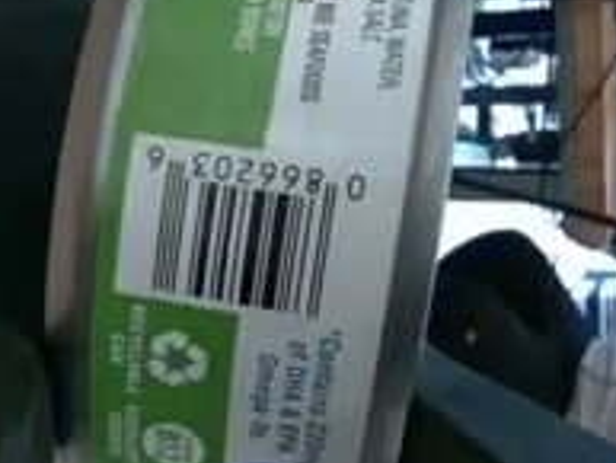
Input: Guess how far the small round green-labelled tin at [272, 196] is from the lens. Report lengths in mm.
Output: Roughly 83mm.
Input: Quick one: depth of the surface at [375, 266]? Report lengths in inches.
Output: Approximately 3.3in.
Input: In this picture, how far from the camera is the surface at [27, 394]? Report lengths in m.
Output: Looks like 0.085m.
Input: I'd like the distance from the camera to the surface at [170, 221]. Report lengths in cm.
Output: The camera is 8.3cm from the surface at [170, 221].
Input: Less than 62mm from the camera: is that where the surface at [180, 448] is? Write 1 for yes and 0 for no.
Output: 0
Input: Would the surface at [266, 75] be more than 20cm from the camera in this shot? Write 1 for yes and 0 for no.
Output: 0
